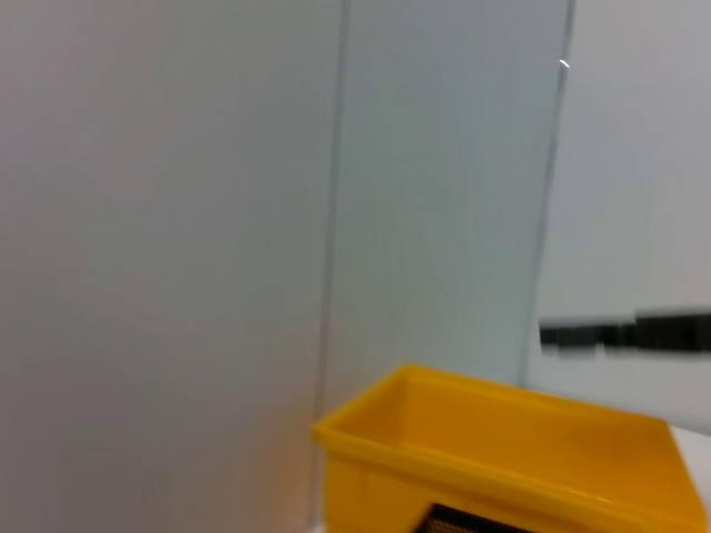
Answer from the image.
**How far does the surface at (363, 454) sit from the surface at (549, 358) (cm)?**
50.4 centimetres

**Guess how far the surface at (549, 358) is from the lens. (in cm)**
83.0 centimetres

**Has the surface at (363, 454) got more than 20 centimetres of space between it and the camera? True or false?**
True

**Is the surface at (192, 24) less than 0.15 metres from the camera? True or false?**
False

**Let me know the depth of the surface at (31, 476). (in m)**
0.311 metres

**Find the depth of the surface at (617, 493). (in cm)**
46.1 centimetres

